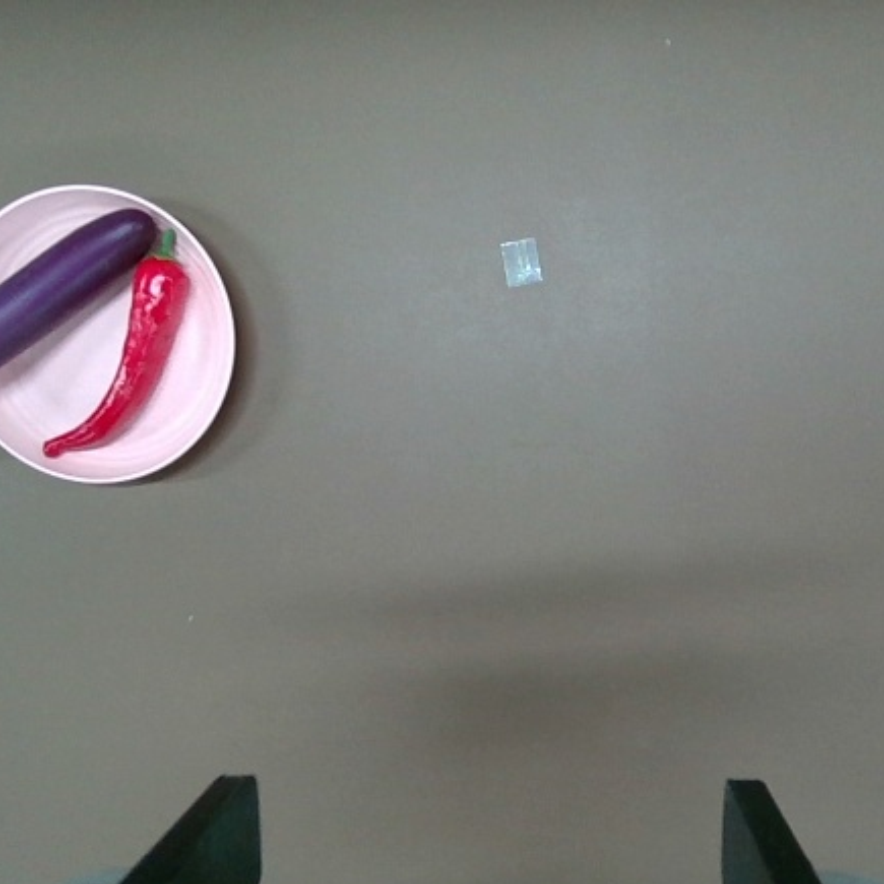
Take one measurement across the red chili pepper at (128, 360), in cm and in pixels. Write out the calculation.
True size: about 14.3 cm
Edges: (83, 447), (179, 265)
Size in pixels = sqrt((179 - 83)^2 + (447 - 265)^2) = 206 px
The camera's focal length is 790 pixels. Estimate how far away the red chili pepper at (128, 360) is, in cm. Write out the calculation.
Distance = focal length * true size / size in pixels = 790 * 14.3 / 206 = 54.8 cm
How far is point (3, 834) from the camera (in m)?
0.599
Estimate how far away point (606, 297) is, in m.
0.539
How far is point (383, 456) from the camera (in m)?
0.556
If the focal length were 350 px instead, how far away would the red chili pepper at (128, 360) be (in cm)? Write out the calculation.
Distance = focal length * true size / size in pixels = 350 * 14.3 / 206 = 24.3 cm
